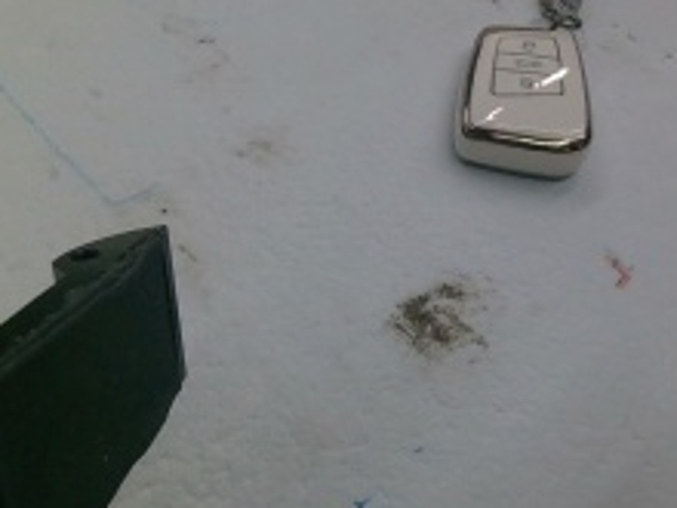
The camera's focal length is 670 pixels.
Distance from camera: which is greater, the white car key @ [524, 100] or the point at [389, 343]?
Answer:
The white car key @ [524, 100] is more distant.
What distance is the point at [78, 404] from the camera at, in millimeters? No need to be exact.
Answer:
About 72 mm from the camera.
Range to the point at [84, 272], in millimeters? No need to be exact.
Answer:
Depth: 82 mm.
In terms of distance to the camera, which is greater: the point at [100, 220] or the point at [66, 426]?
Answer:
It's the point at [100, 220].
